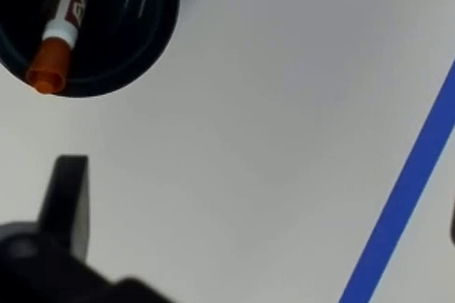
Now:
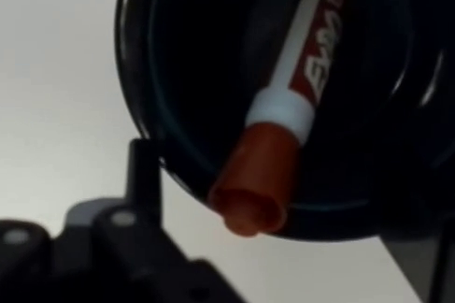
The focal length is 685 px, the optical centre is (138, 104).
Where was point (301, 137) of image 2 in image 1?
[71, 45]
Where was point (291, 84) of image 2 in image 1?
[66, 17]
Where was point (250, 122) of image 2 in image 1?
[45, 36]
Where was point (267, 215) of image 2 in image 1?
[55, 84]
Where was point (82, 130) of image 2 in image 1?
out of view
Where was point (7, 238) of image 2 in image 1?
on the gripper
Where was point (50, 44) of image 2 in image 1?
out of view
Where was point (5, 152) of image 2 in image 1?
out of view
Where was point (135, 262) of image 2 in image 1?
on the gripper
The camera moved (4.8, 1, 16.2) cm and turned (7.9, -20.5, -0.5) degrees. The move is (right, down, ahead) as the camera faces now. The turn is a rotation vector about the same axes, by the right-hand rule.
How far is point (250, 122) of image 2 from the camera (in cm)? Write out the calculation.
Match in image 1: (45, 36)
Lens distortion: small
Corrected for the turn = (45, 36) rotated by (-7.9, 20.5, 0.5) degrees = (294, 132)
Disparity in x = 294 - 250 = 44 px
Pixels from centre = 294 - 138 = 156 px
Depth = (focal length * move right - pixels from centre * move ahead) / disparity = (685 * 4.8 - 156 * 16.2) / 44 = (3288 - 2527.2) / 44 = 760.8 / 44 = 17.3 cm
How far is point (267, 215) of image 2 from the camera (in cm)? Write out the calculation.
Match in image 1: (55, 84)
Lens distortion: small
Corrected for the turn = (55, 84) rotated by (-7.9, 20.5, 0.5) degrees = (304, 181)
Disparity in x = 304 - 267 = 37 px
Pixels from centre = 304 - 138 = 166 px
Depth = (focal length * move right - pixels from centre * move ahead) / disparity = (685 * 4.8 - 166 * 16.2) / 37 = (3288 - 2689.2) / 37 = 598.8 / 37 = 16.2 cm
